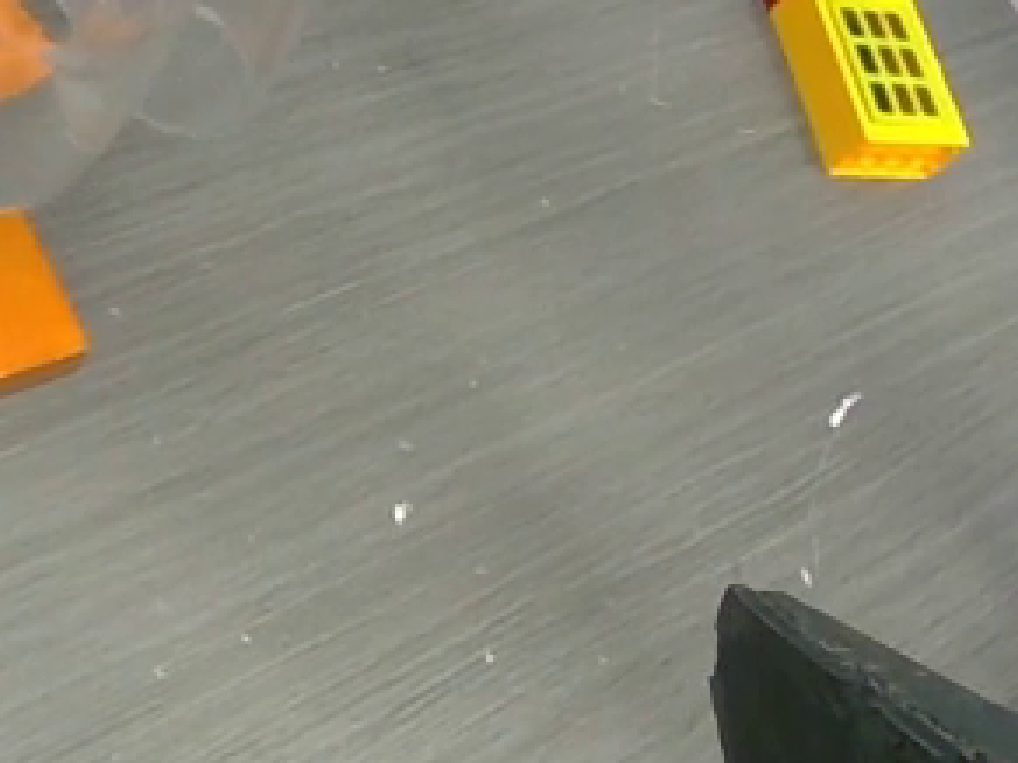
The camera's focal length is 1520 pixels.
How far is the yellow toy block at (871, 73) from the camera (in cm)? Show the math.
Physical span ≈ 7.0 cm
Edge pixels: (803, 98), (931, 53)
Span in pixels = √((931 − 803)² + (98 − 53)²) = 136 px
Depth = focal length × physical span ÷ span in pixels = 1520 × 7.0 ÷ 136 = 78.2 cm
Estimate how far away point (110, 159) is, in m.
0.589
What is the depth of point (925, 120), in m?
0.728
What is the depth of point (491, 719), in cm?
55.4
